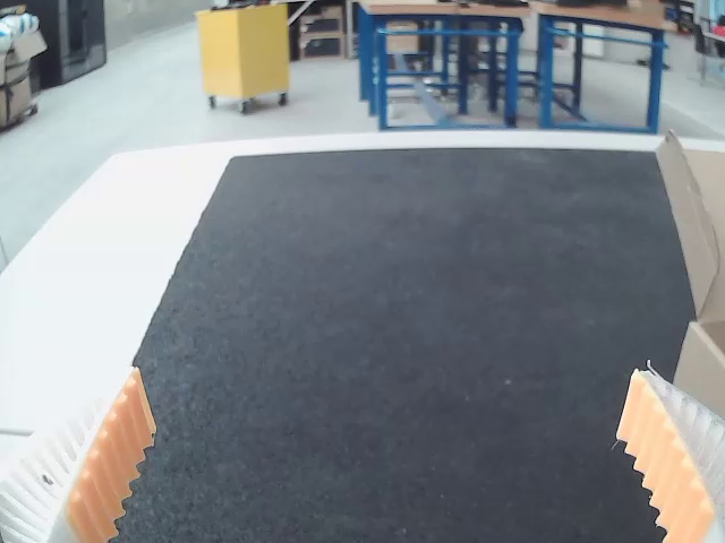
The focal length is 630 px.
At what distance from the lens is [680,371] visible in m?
0.357

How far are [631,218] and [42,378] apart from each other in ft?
2.196

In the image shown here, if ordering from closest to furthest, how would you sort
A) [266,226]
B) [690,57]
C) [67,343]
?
[67,343] → [266,226] → [690,57]

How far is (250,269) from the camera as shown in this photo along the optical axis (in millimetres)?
600

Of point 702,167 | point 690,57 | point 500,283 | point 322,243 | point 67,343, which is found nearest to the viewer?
point 702,167

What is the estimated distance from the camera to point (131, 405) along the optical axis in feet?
0.382

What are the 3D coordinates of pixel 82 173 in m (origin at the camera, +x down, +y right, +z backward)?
(-0.730, -2.063, -3.650)

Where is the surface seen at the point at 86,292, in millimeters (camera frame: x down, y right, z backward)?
(10, -308, -565)

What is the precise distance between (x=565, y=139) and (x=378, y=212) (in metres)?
0.488

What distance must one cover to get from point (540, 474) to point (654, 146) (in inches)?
34.65

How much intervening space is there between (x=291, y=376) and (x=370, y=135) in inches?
27.04

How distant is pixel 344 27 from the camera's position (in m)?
6.665

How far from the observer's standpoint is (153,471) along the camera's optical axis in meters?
0.354

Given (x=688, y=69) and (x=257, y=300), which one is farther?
(x=688, y=69)

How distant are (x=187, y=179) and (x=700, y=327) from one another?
2.418 feet

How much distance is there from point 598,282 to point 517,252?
0.095 m

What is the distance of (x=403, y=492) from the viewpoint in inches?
13.67

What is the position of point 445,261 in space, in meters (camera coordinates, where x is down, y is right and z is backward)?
(-0.020, 0.054, -0.615)

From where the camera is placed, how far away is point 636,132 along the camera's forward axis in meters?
3.270

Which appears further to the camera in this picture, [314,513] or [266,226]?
[266,226]

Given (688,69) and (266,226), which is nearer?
(266,226)

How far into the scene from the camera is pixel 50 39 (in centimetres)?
584.5

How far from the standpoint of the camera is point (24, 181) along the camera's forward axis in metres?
3.629
